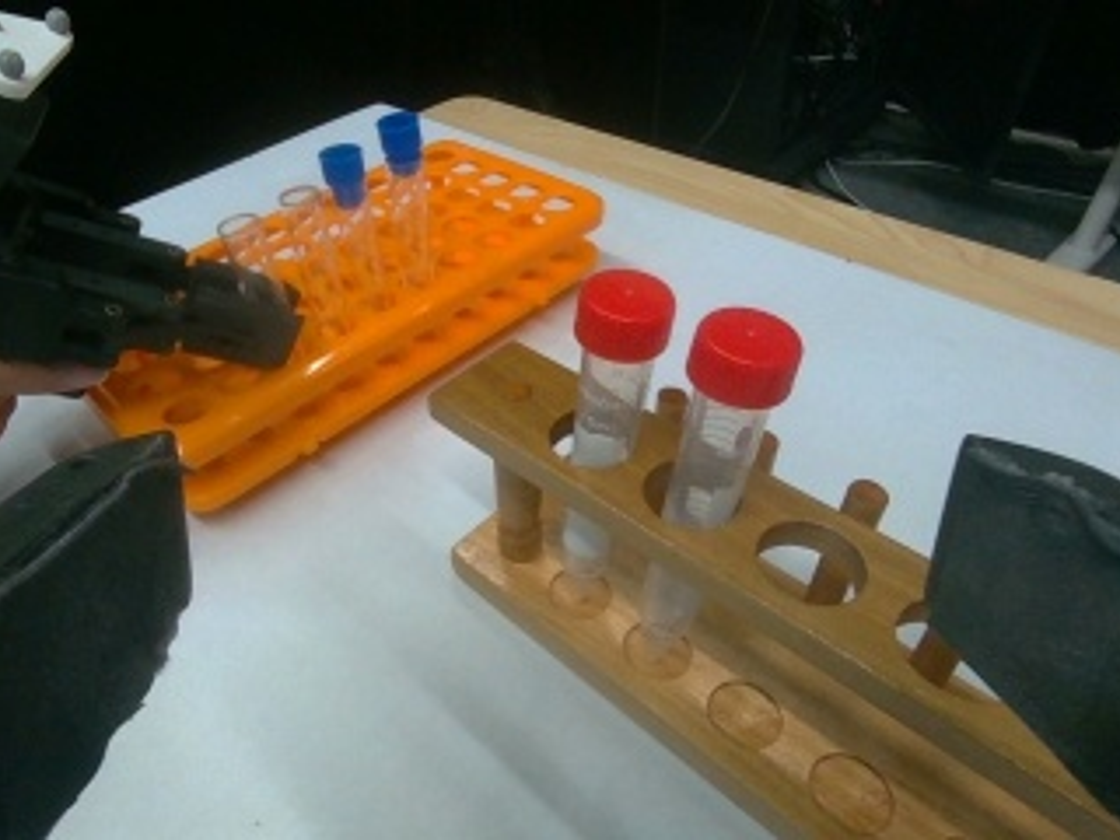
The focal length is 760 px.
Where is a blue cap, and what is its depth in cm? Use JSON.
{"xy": [341, 166], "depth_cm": 27.5}
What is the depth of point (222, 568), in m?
0.281
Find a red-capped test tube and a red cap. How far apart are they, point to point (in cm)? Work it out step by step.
Red-capped test tube: pixel (743, 348), depth ≈ 14.5 cm
Red cap: pixel (624, 299), depth ≈ 15.9 cm
Gap across the image ≈ 2.3 cm
Depth gap = 15.9 - 14.5 = 1.4 cm
Total distance = √(gap across the image² + depth gap²) = √(2.3² + 1.4²) = 2.7 cm
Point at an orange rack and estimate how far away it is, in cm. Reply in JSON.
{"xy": [250, 418], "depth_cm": 27.7}
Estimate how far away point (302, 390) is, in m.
0.289
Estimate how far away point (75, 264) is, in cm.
26.5
